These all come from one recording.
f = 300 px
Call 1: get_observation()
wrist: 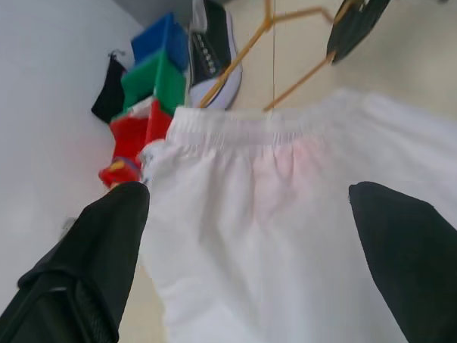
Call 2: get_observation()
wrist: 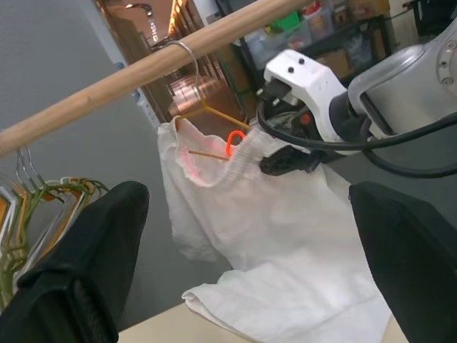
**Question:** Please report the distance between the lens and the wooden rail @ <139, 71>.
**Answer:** I'd estimate 10 inches.

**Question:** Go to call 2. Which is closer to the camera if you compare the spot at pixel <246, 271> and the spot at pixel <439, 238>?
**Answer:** Should be the spot at pixel <439, 238>.

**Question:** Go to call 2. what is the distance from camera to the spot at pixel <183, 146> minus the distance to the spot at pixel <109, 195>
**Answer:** 12 inches farther.

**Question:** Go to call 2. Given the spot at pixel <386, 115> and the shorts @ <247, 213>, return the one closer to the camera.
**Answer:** The spot at pixel <386, 115> is nearer.

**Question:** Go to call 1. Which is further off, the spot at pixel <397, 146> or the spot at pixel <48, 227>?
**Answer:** I think the spot at pixel <48, 227>.

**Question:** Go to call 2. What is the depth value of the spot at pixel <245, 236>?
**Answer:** I'd estimate 17 inches.

